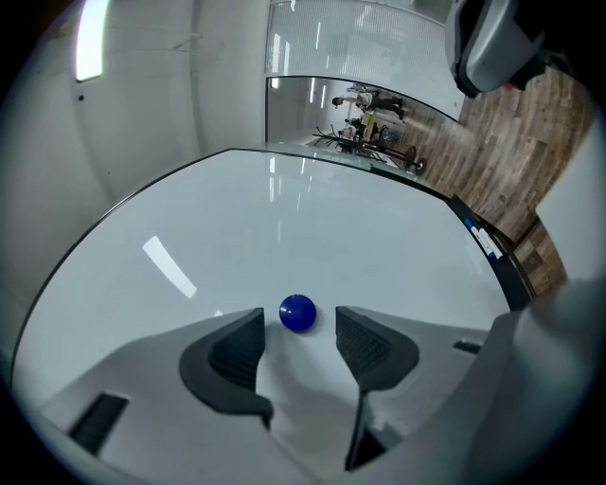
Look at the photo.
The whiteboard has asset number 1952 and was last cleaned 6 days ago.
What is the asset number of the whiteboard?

The whiteboard's asset number is 1952.

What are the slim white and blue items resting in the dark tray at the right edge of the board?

Markers

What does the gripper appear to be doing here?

It appears to be lining up its two fingers to grasp a small round blue object on the white surface.

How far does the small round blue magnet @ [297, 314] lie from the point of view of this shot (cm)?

10.0

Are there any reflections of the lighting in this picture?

Yes, bright streaks of light are reflected on the shiny white surface.

